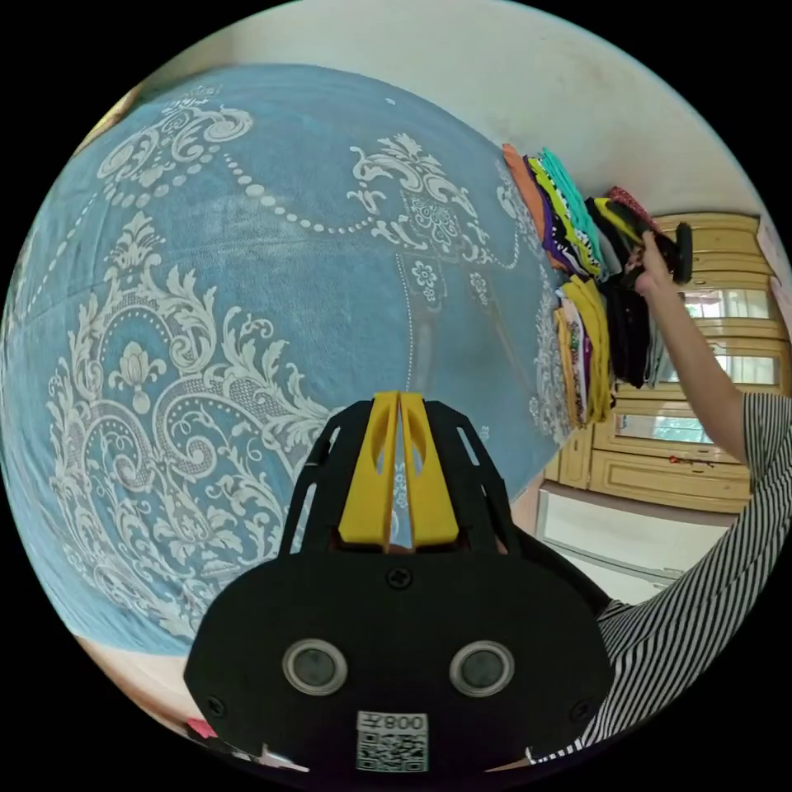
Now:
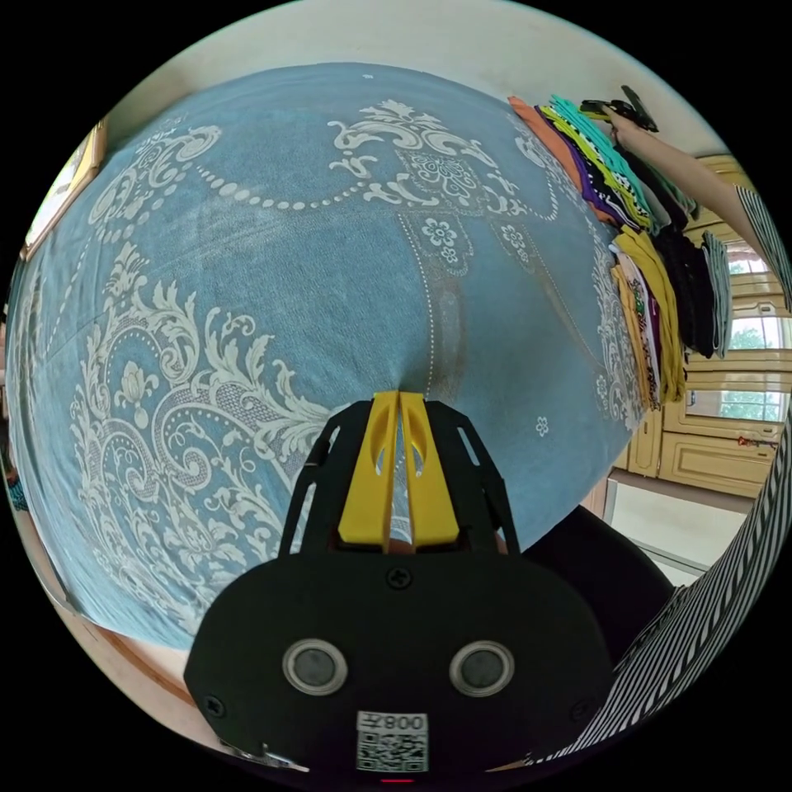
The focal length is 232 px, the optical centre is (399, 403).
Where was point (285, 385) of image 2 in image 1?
[295, 386]
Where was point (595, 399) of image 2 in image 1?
[527, 416]
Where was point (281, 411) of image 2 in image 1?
[290, 408]
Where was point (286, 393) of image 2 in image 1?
[295, 393]
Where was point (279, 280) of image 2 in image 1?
[297, 294]
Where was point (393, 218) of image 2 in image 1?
[392, 256]
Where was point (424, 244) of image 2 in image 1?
[412, 283]
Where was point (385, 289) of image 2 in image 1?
[380, 317]
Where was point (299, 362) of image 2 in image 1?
[308, 367]
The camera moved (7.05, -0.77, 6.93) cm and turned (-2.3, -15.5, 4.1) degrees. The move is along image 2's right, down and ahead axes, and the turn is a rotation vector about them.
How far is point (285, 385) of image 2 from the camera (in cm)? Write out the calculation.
Same point in image 1: (295, 386)
Lens distortion: too large to triangulate
Depth ≈ 23.8 cm
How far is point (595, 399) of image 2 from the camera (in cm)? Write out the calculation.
Same point in image 1: (527, 416)
Lens distortion: too large to triangulate
Depth ≈ 42.7 cm
